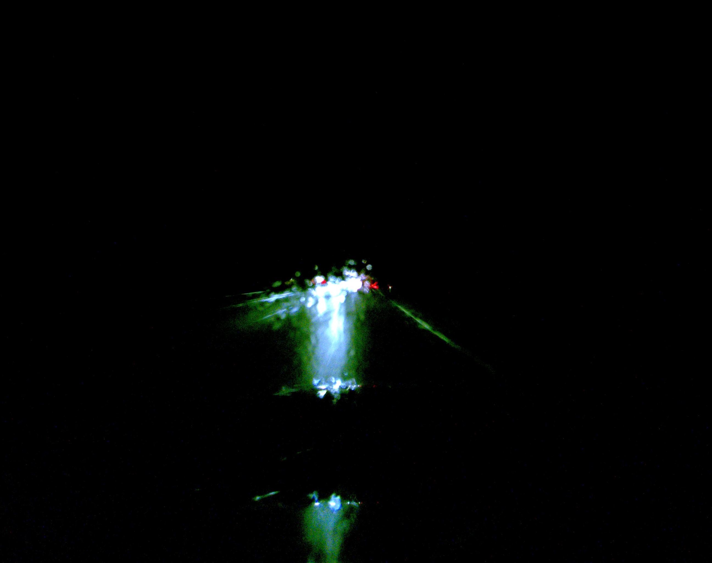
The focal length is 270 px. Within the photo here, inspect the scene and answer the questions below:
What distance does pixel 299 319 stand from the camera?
10.1m

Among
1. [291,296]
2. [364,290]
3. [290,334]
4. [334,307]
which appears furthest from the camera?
[364,290]

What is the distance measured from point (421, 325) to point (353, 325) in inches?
87.2

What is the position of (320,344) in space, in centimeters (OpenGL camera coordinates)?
(-97, -153, -641)

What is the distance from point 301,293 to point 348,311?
50.5 ft

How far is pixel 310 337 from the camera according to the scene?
6.98 meters

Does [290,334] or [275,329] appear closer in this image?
[290,334]

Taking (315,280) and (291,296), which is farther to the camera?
(315,280)

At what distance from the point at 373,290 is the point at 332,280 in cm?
450

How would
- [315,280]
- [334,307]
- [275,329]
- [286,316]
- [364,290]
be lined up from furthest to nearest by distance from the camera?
[315,280]
[364,290]
[334,307]
[286,316]
[275,329]

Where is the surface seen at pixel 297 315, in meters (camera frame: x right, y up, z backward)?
(-2.73, -1.52, -11.44)

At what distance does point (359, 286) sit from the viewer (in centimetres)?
2879

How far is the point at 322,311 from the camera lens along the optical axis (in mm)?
12654

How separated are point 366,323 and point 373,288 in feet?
64.9

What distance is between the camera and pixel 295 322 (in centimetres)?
916

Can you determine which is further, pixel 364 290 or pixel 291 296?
pixel 364 290

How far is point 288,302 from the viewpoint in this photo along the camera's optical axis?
1947cm

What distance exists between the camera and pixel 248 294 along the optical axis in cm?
1763

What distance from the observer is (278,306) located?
17713mm

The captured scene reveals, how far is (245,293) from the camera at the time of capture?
679 inches

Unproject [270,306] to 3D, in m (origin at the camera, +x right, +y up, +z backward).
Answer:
(-5.59, -1.60, -16.45)

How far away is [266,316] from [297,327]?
378cm

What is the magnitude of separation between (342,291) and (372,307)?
1472 cm
